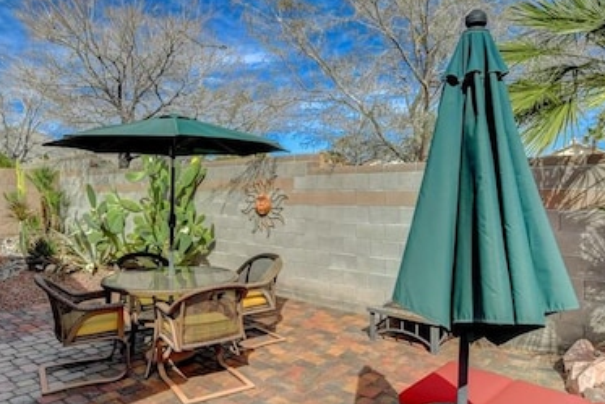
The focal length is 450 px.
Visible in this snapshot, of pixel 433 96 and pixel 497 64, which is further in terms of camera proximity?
pixel 433 96

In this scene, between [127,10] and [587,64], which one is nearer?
[587,64]

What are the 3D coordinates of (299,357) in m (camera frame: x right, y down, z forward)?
(-0.05, 1.58, 4.62)

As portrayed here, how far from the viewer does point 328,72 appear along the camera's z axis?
27.4 feet

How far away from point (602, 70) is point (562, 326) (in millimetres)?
2533

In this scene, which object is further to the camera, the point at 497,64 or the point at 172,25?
the point at 172,25

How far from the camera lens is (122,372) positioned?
13.3 ft

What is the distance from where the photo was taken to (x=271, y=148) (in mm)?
4970

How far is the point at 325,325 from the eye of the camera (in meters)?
5.71

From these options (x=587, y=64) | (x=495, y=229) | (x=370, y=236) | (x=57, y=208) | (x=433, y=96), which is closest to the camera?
(x=495, y=229)

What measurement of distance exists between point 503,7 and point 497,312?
707 cm

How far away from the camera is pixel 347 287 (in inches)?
251

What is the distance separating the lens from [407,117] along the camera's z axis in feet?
26.5

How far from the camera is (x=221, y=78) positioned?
1332 centimetres

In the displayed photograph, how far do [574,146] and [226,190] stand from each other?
5162mm

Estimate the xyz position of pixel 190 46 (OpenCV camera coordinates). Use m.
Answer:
(-3.18, -4.39, 12.44)

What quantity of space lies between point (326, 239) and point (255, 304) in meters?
2.07

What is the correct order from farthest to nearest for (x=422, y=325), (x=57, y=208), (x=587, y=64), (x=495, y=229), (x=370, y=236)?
(x=57, y=208) > (x=370, y=236) > (x=422, y=325) > (x=587, y=64) > (x=495, y=229)

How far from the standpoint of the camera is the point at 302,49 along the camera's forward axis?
8.38 metres

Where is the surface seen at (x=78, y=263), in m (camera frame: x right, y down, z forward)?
(-4.35, 1.19, 8.52)

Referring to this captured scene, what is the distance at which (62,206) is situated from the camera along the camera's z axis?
11.0 metres

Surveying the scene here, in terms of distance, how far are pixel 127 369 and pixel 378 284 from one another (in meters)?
3.34

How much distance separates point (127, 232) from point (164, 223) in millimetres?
1597
